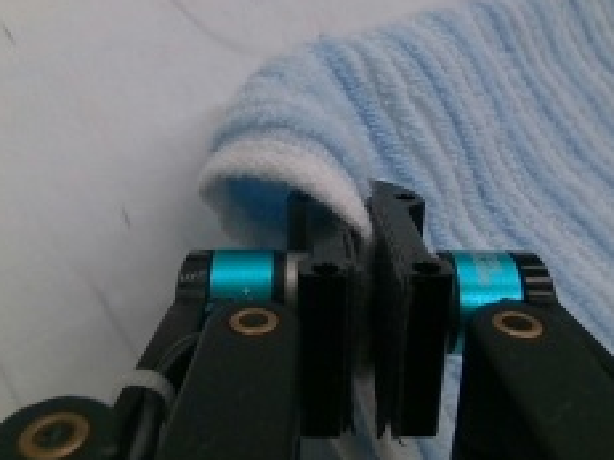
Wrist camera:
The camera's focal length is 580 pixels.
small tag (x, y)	no small tag visible
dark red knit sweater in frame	nope
towel pixel	column 580, row 150
estimated 3D distance, the point at column 392, row 81 to the point at column 548, row 70	6.8 cm
depth at the point at column 439, row 78	14.5 cm
